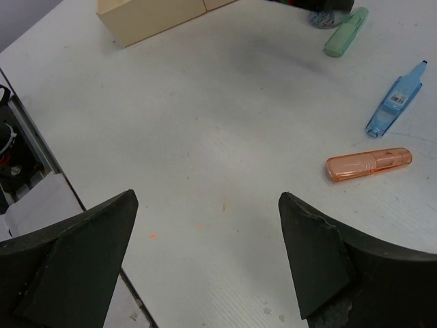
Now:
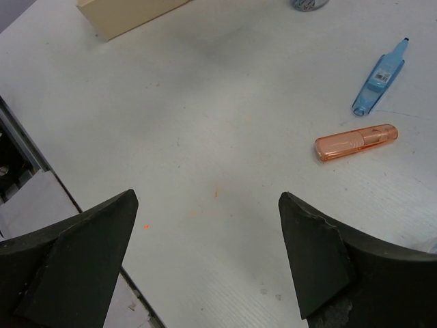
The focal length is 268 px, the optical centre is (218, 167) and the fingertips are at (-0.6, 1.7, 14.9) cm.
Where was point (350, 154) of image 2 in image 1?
[361, 176]
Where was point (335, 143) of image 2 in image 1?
[347, 163]
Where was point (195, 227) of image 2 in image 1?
[201, 239]
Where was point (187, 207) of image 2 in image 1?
[194, 219]
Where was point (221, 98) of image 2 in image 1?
[234, 112]
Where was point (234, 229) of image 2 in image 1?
[240, 244]
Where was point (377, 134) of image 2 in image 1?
[391, 157]
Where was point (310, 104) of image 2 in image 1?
[323, 122]
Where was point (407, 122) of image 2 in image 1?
[422, 147]
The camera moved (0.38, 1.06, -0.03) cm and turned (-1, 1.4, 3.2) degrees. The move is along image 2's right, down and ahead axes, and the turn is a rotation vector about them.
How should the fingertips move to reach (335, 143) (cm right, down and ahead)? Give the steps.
Match in image 1: (347, 163)
Lens distortion: small
Without the rotation = (347, 163) rotated by (1, -1.4, -3.2) degrees = (339, 151)
Disparity in y = 151 - 143 = 8 px, too small to triangulate
Estimated depth ≈ 29.1 cm
Right of the camera = (x - centre x) · depth / focal length = (335 - 218) · 29.1 / 268 = 12.7 cm
Down from the camera = (y - centre y) · depth / focal length = (143 - 167) · 29.1 / 268 = -2.6 cm
Offset = (right, down, depth) - fingertips = (12.7, -2.6, 29.1) - (-0.6, 1.7, 14.9) = (13.3, -4.3, 14.2) cm
If I closed now, would that point be between the fingertips? no
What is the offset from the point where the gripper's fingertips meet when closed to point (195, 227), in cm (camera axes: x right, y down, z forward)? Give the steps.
Match in image 1: (201, 239)
Lens distortion: small
Without the rotation = (201, 239) rotated by (1, -1.4, -3.2) degrees = (198, 235)
Disparity in y = 235 - 227 = 8 px, too small to triangulate
Estimated depth ≈ 31.4 cm
Right of the camera = (x - centre x) · depth / focal length = (195 - 218) · 31.4 / 268 = -2.7 cm
Down from the camera = (y - centre y) · depth / focal length = (227 - 167) · 31.4 / 268 = 7.0 cm
Offset = (right, down, depth) - fingertips = (-2.7, 7.0, 31.4) - (-0.6, 1.7, 14.9) = (-2.1, 5.3, 16.5) cm
If I closed now, would that point be between the fingertips? no
